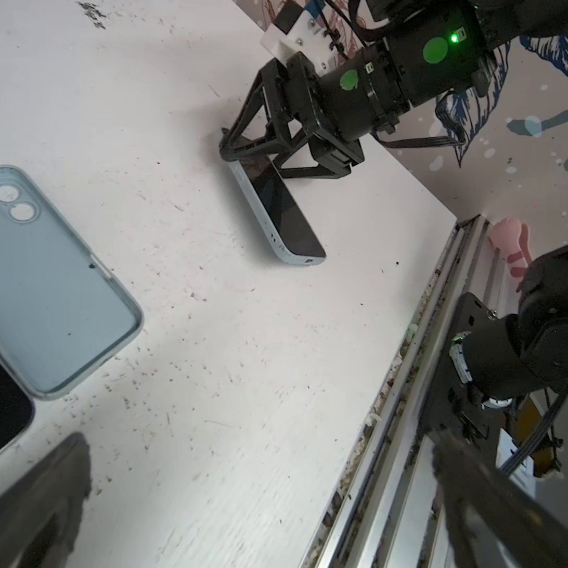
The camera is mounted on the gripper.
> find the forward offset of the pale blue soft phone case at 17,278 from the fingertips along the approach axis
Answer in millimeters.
~131 millimeters
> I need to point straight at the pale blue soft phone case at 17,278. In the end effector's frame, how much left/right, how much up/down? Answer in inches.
6 inches to the left and 1 inch down
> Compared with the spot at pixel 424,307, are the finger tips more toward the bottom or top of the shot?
bottom
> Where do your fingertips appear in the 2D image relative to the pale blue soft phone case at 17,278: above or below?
below
